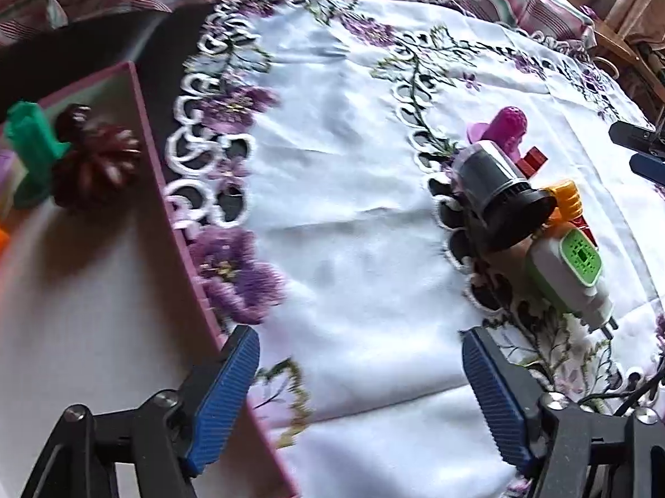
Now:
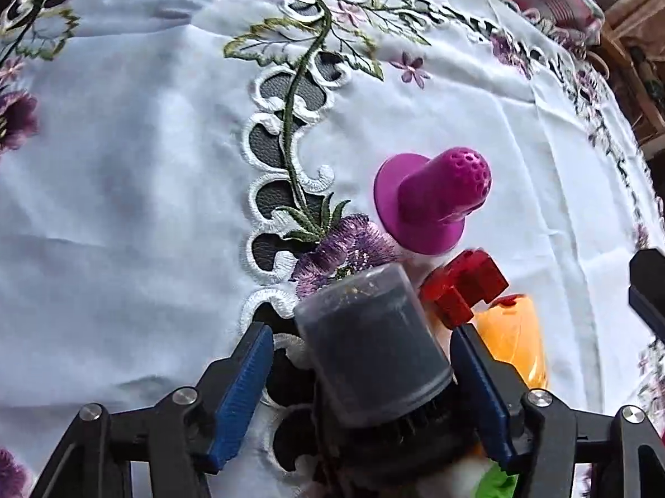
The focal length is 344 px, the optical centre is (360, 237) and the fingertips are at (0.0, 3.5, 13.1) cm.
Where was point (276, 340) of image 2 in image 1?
[440, 197]
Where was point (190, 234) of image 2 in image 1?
[386, 151]
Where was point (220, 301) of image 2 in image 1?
[409, 177]
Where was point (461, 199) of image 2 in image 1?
[515, 129]
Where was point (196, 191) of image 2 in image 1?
[383, 134]
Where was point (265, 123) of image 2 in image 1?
[405, 107]
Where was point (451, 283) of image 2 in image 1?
[523, 161]
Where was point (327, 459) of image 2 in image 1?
[480, 261]
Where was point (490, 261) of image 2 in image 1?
[535, 150]
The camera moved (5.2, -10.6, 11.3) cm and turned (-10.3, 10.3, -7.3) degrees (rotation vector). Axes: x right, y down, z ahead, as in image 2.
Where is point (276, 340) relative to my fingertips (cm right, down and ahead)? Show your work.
Match in image 1: (440, 197)
Lens distortion: small
With the camera's turn undone = (440, 197) rotated by (10.3, -10.3, 7.3) degrees = (387, 141)
Parallax in y = 141 - 340 = -199 px
Pixels from centre = 141 - 237 = -96 px
Depth = (focal length * move down - pixels from centre * move ahead) / parallax = (344 * (-10.6) - (-96) * 11.3) / (-199) = (-3646.4 - (-1084.8)) / (-199) = -2561.6 / (-199) = 12.9 cm
Right of the camera: about -3.3 cm
Down from the camera: about 4.1 cm
Offset = (right, down, depth) - fingertips = (-3.3, 4.1, 12.9) - (0.0, 3.5, 13.1) = (-3.3, 0.6, -0.2) cm
Between the fingers? maybe
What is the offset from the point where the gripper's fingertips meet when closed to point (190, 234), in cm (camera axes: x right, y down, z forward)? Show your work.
Match in image 1: (386, 151)
Lens distortion: large, but it has little effect on this depth
With the camera's turn undone = (386, 151) rotated by (10.3, -10.3, 7.3) degrees = (339, 82)
Parallax in y = 82 - 234 = -152 px
Pixels from centre = 82 - 237 = -155 px
Depth = (focal length * move down - pixels from centre * move ahead) / parallax = (344 * (-10.6) - (-155) * 11.3) / (-152) = (-3646.4 - (-1751.5)) / (-152) = -1894.9 / (-152) = 12.5 cm
Right of the camera: about -6.7 cm
Down from the camera: about -0.1 cm
Offset = (right, down, depth) - fingertips = (-6.7, -0.1, 12.5) - (0.0, 3.5, 13.1) = (-6.7, -3.6, -0.6) cm
Between the fingers? no
